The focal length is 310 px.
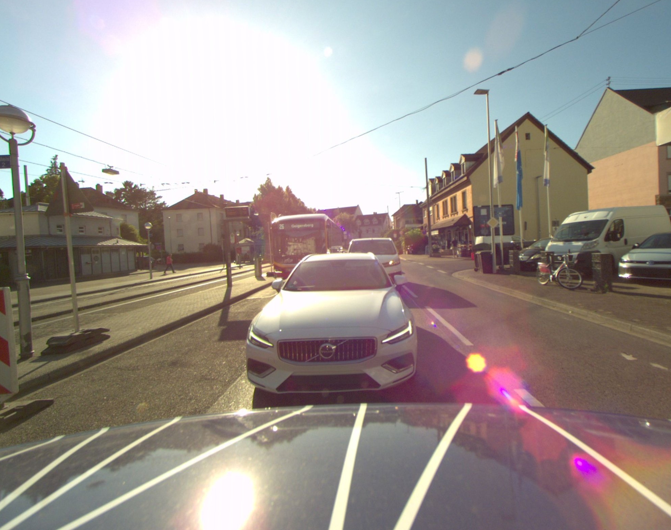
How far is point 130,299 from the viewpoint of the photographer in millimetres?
12464

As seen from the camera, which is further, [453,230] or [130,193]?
[130,193]

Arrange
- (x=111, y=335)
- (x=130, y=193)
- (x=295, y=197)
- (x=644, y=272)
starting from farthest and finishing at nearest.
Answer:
(x=130, y=193) > (x=295, y=197) > (x=644, y=272) > (x=111, y=335)

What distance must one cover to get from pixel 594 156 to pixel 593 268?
37.4 meters

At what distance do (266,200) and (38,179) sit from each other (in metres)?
30.8

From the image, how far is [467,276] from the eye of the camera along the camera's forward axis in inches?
568

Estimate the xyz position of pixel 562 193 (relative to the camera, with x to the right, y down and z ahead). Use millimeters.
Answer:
(21397, -6723, 26732)

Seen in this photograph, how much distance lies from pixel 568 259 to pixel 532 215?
2247 centimetres

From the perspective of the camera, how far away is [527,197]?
27.0 meters

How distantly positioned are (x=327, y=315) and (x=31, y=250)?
3009cm

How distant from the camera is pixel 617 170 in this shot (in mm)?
30417

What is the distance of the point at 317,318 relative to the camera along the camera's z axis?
3475 millimetres

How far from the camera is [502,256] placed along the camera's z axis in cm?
1475

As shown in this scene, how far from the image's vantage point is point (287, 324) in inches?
133

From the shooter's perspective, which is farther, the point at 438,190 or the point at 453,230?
the point at 438,190

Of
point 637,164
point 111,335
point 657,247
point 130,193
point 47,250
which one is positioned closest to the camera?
point 111,335

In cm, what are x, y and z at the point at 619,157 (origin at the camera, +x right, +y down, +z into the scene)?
(3070, -1152, 2992)

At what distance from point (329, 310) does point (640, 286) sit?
10.2 meters

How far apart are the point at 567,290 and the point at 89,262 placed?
33.8m

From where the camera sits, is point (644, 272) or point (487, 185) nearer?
point (644, 272)

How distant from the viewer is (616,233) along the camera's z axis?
9731 mm

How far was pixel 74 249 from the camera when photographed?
2706cm

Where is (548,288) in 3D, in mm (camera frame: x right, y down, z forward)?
(6822, 752, 9292)
